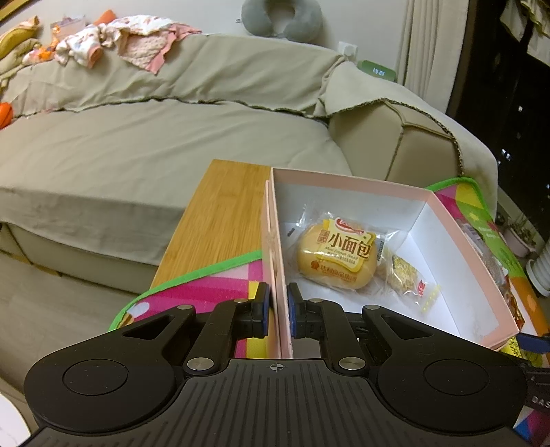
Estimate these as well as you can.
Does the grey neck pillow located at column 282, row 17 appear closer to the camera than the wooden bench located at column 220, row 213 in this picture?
No
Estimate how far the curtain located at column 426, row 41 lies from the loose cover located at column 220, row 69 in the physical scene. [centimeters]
73.3 centimeters
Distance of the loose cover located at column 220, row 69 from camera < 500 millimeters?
No
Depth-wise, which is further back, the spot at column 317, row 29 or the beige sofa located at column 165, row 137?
The spot at column 317, row 29
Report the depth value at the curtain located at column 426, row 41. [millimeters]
565 millimeters
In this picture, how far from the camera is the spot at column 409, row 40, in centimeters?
69.7 centimeters
